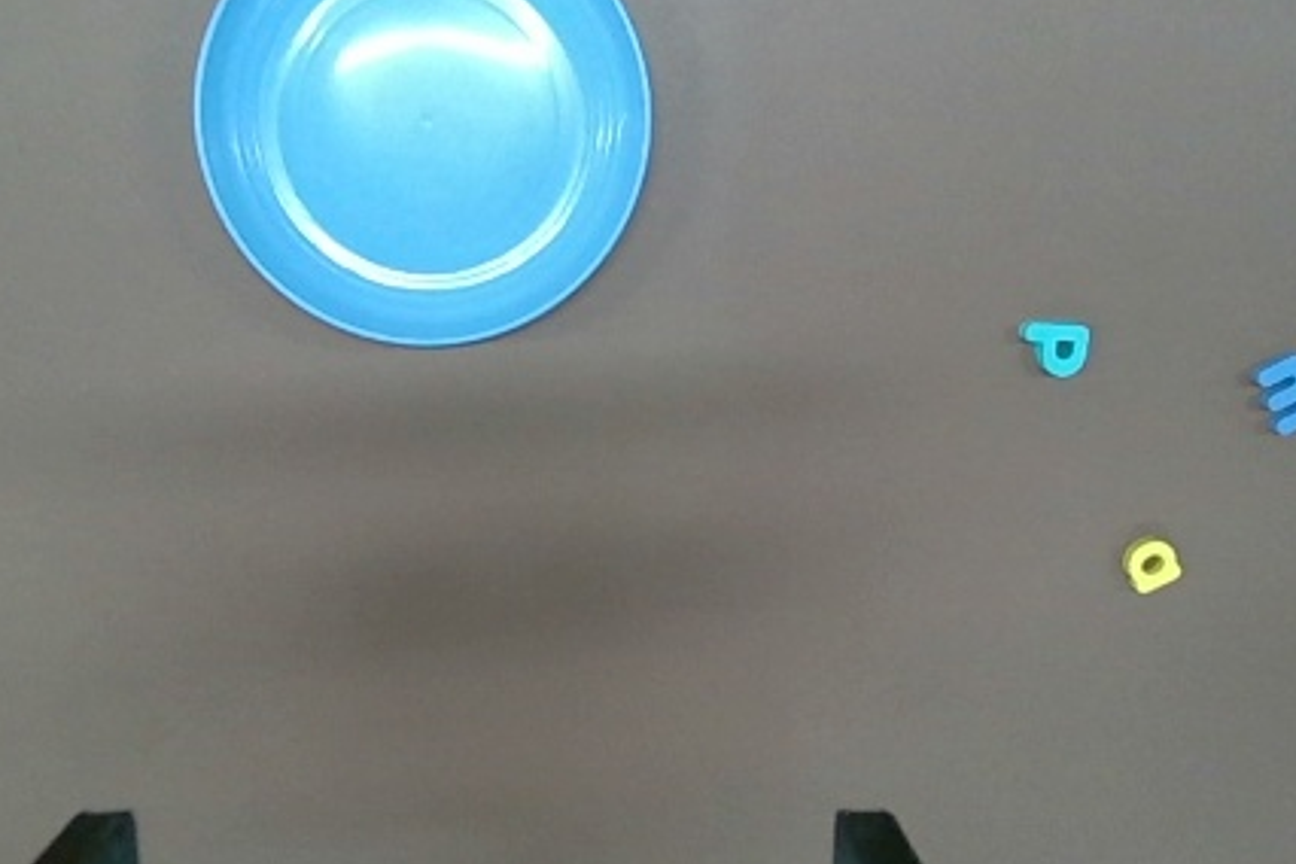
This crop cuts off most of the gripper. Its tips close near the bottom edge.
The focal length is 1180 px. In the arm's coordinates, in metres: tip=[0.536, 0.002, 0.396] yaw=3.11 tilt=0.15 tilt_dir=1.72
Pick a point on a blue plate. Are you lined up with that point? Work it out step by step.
Blue plate: at (424, 114)
Where the gripper would land: (517, 327)
Offset right in the picture ≈ -0.039 m
Offset up in the picture ≈ 0.099 m
Picture right, in the arm's axes = (cos(yaw), sin(yaw)) = (cos(3.11), sin(3.11)) = (-1.000, 0.032)
Picture up, in the arm's axes = (-sin(yaw), cos(yaw)) = (-0.032, -1.000)
Move = offset right × picture right + offset up × picture up = -0.039 × (-1.000, 0.032) + 0.099 × (-0.032, -1.000) = (0.036, -0.100) m
New position = tip + move = (0.536, 0.002) + (0.036, -0.100) = (0.572, -0.098) m
Distance to move = √(0.036² + (-0.100)²) = 0.106 m
Lined up (within 0.02 m)? 0.106 ≥ 0.02, so no
